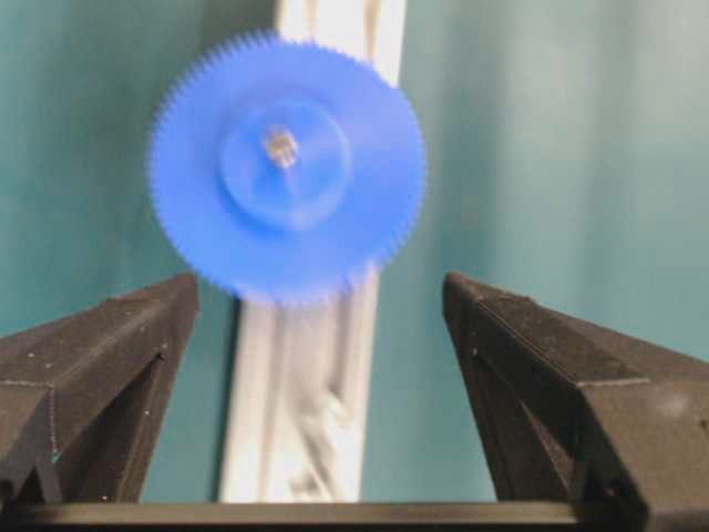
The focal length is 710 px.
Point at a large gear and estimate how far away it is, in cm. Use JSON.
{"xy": [289, 157], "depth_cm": 27.7}
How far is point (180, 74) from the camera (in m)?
0.348
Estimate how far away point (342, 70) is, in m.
0.292
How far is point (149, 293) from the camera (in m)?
0.146
